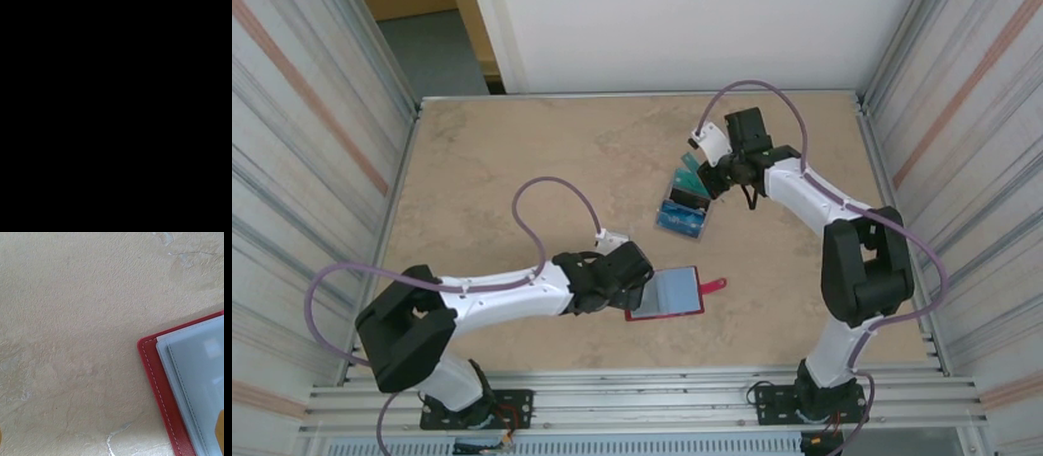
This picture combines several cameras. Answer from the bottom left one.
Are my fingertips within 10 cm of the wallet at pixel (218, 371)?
yes

